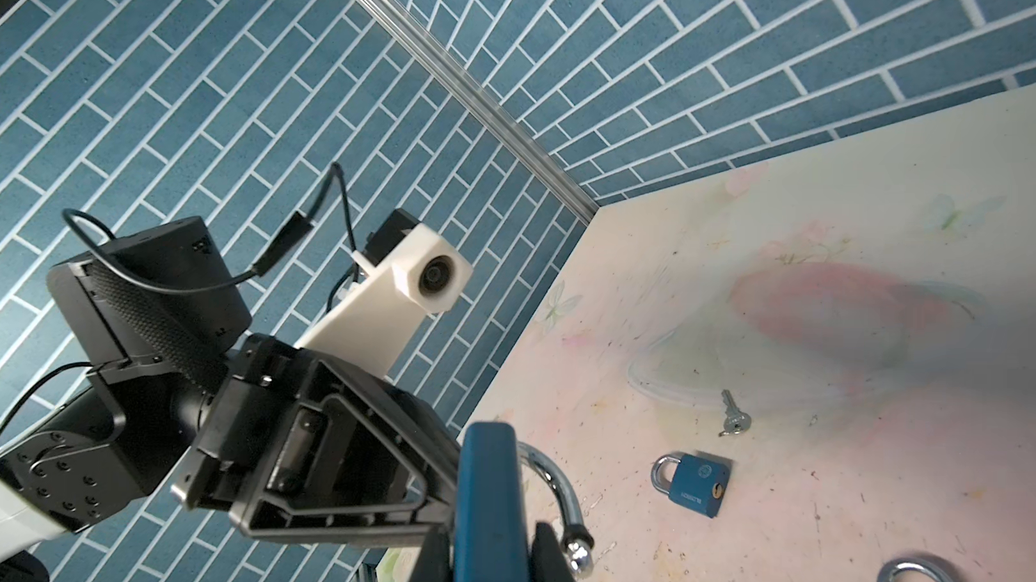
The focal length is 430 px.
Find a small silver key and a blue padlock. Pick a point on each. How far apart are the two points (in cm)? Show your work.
Small silver key: at (737, 424), depth ≈ 34.5 cm
Blue padlock: at (694, 488), depth ≈ 32.6 cm
Offset in the image plane ≈ 5.9 cm
Depth offset = 34.5 - 32.6 = 1.9 cm
Distance = sqrt(offset in the image plane^2 + depth offset^2) = sqrt(5.9^2 + 1.9^2) = 6.2 cm
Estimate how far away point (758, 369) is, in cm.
36.0
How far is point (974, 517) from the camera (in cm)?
21.5
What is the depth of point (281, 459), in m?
0.147
